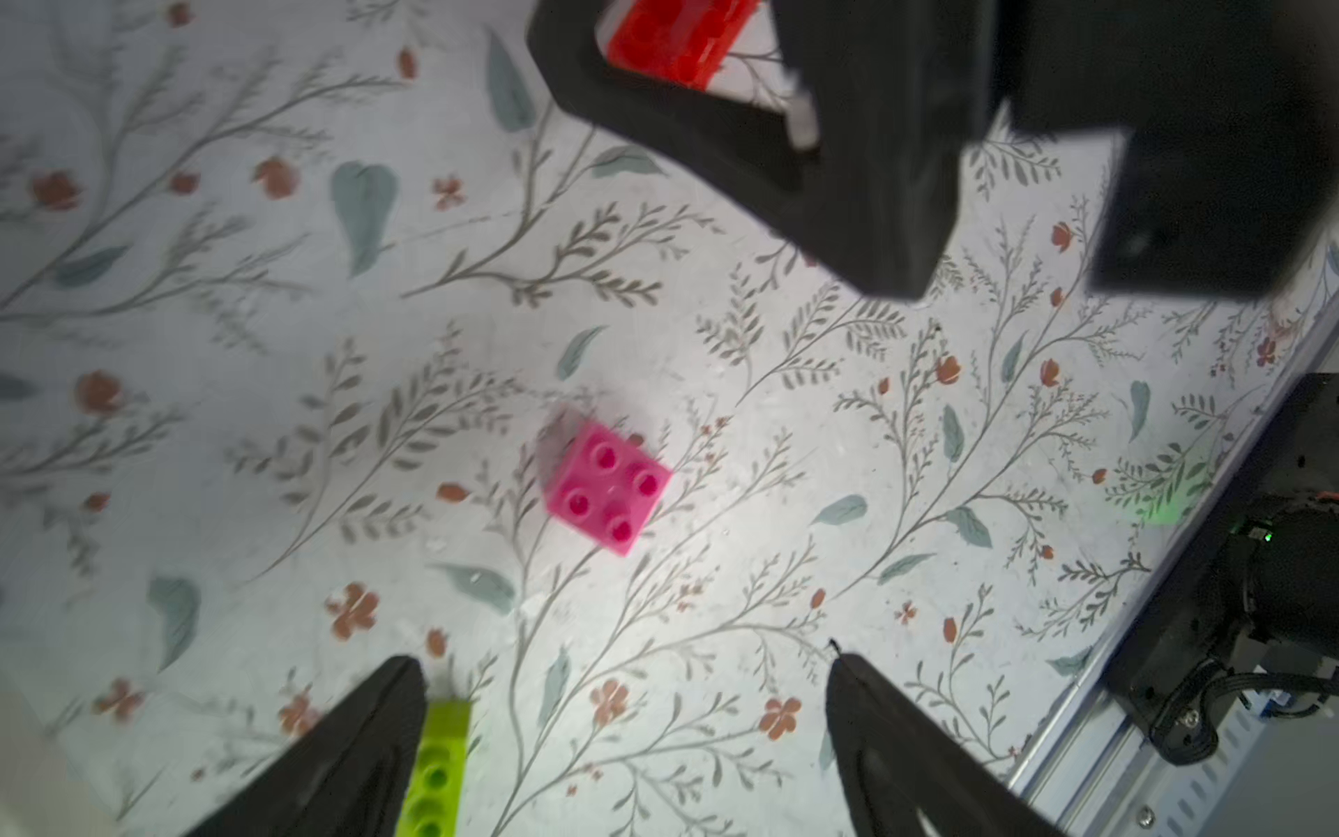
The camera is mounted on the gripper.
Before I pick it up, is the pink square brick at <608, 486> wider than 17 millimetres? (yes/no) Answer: yes
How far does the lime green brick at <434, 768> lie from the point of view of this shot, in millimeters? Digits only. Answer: 141
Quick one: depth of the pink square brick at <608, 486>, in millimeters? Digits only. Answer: 153
